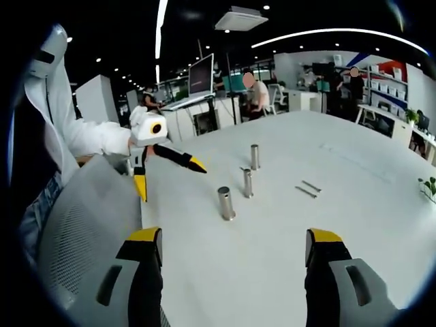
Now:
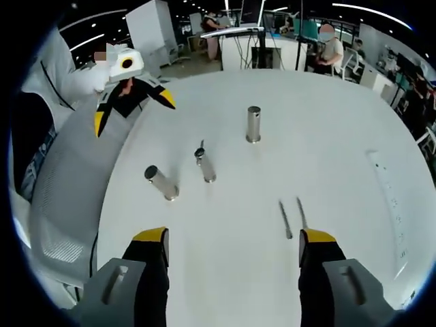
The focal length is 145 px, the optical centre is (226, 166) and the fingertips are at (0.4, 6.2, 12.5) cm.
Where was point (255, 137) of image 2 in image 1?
[257, 165]
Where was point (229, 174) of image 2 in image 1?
[259, 189]
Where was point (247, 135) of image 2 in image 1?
[251, 166]
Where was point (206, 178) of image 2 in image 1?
[246, 195]
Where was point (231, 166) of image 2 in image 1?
[256, 185]
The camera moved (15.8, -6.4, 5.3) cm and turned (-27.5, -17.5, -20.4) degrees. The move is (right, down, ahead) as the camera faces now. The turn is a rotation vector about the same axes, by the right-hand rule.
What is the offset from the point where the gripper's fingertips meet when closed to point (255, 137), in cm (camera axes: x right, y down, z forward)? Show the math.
In image 1: (257, 165)
Lens distortion: small
Without the rotation = (257, 165) rotated by (27.5, 17.5, 20.4) degrees = (327, 109)
Parallax in x = 327 - 255 = 72 px
Pixels from centre = 327 - 226 = 101 px
Depth = (focal length · move right - pixels from centre · move ahead) / parallax = (145 · 15.8 - 101 · 5.3) / 72 = (2291 - 535.3) / 72 = 1755.7 / 72 = 24.4 cm
Right of the camera ≈ 5.1 cm
Down from the camera ≈ -5.1 cm
From the fingertips = (right, down, depth) - fingertips = (5.1, -5.1, 24.4) - (0.4, 6.2, 12.5) = (4.7, -11.3, 11.9) cm
Between the fingers? no
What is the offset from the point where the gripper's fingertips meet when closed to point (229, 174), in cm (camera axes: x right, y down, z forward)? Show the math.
In image 1: (259, 189)
Lens distortion: small
Without the rotation = (259, 189) rotated by (27.5, 17.5, 20.4) degrees = (313, 138)
Parallax in x = 313 - 229 = 84 px
Pixels from centre = 313 - 226 = 87 px
Depth = (focal length · move right - pixels from centre · move ahead) / parallax = (145 · 15.8 - 87 · 5.3) / 84 = (2291 - 461.1) / 84 = 1829.9 / 84 = 21.8 cm
Right of the camera = (x - centre x) · depth / focal length = (229 - 226) · 21.8 / 145 = 0.5 cm
Down from the camera = (y - centre y) · depth / focal length = (174 - 166) · 21.8 / 145 = 1.2 cm
From the fingertips = (right, down, depth) - fingertips = (0.5, 1.2, 21.8) - (0.4, 6.2, 12.5) = (0.1, -5.0, 9.3) cm
Between the fingers? no
